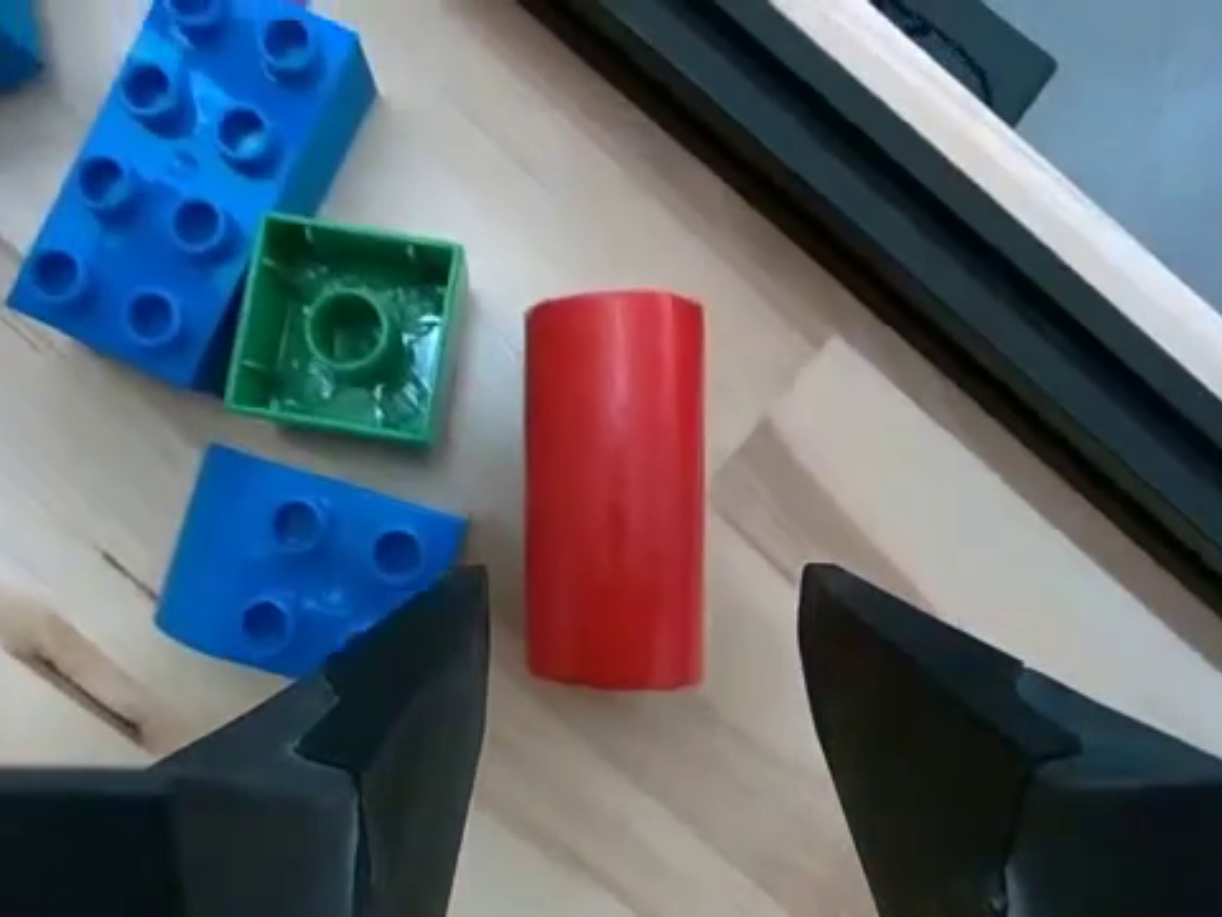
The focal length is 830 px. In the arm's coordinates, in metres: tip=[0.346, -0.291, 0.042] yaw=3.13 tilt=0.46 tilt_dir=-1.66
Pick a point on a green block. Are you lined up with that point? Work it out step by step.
Green block: pixel (342, 327)
Where the gripper would land: (629, 595)
Error right in the image ≈ -0.045 m
Error up in the image ≈ 0.041 m
Image right, in the arm's axes = (cos(yaw), sin(yaw)) = (cos(3.13), sin(3.13)) = (-1.000, 0.012)
Image up, in the arm's axes = (-sin(yaw), cos(yaw)) = (-0.012, -1.000)
Move = error right · image right + error up · image up = -0.045 · (-1.000, 0.012) + 0.041 · (-0.012, -1.000) = (0.045, -0.042) m
Goal = tip + move = (0.346, -0.291) + (0.045, -0.042) = (0.391, -0.333) m
Length of the move = √(0.045² + (-0.042)²) = 0.062 m
Lined up (within 0.02 m)? 0.062 ≥ 0.02, so no
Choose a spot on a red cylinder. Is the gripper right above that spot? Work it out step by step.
Red cylinder: pixel (614, 485)
Where the gripper would land: (629, 595)
Error right in the image ≈ -0.002 m
Error up in the image ≈ 0.016 m
Image right, in the arm's axes = (cos(yaw), sin(yaw)) = (cos(3.13), sin(3.13)) = (-1.000, 0.012)
Image up, in the arm's axes = (-sin(yaw), cos(yaw)) = (-0.012, -1.000)
Move = error right · image right + error up · image up = -0.002 · (-1.000, 0.012) + 0.016 · (-0.012, -1.000) = (0.002, -0.016) m
Goal = tip + move = (0.346, -0.291) + (0.002, -0.016) = (0.348, -0.307) m
Length of the move = √(0.002² + (-0.016)²) = 0.016 m
Lined up (within 0.02 m)? 0.016 < 0.02, so yes
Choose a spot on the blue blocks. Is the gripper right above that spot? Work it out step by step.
Blue blocks: pixel (189, 159)
Where the gripper would land: (629, 595)
Error right in the image ≈ -0.070 m
Error up in the image ≈ 0.068 m
Image right, in the arm's axes = (cos(yaw), sin(yaw)) = (cos(3.13), sin(3.13)) = (-1.000, 0.012)
Image up, in the arm's axes = (-sin(yaw), cos(yaw)) = (-0.012, -1.000)
Move = error right · image right + error up · image up = -0.070 · (-1.000, 0.012) + 0.068 · (-0.012, -1.000) = (0.069, -0.069) m
Goal = tip + move = (0.346, -0.291) + (0.069, -0.069) = (0.415, -0.360) m
Length of the move = √(0.069² + (-0.069)²) = 0.098 m
Lined up (within 0.02 m)? 0.098 ≥ 0.02, so no
